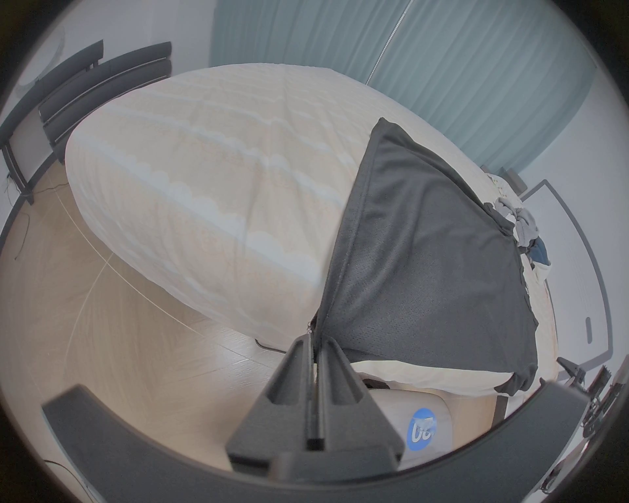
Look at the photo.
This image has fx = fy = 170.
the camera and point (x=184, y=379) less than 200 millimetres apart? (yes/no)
no
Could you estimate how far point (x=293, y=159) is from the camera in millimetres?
roughly 161 millimetres
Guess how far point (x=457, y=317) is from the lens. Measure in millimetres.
roughly 126 millimetres
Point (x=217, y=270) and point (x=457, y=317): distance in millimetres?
roughly 213 millimetres
